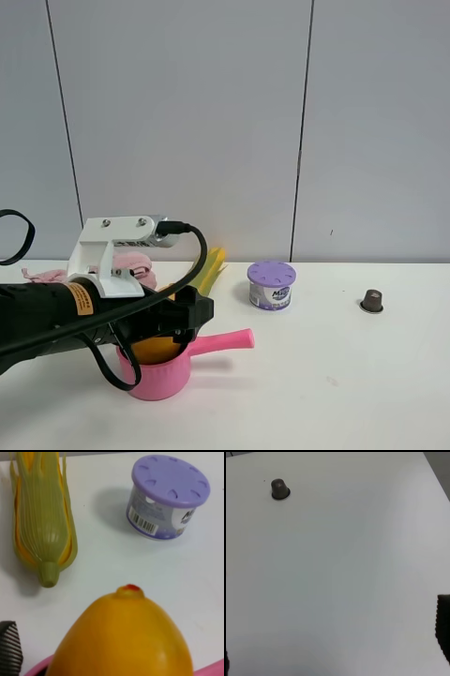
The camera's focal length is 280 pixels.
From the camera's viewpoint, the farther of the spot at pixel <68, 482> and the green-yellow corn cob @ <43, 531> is the spot at pixel <68, 482>.
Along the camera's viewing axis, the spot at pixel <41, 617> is 19 centimetres out.
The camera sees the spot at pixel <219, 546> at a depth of 29 centimetres.
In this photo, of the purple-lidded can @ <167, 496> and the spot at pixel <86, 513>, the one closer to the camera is the purple-lidded can @ <167, 496>.
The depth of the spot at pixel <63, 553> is 20 centimetres.
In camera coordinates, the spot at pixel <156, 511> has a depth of 24 centimetres.
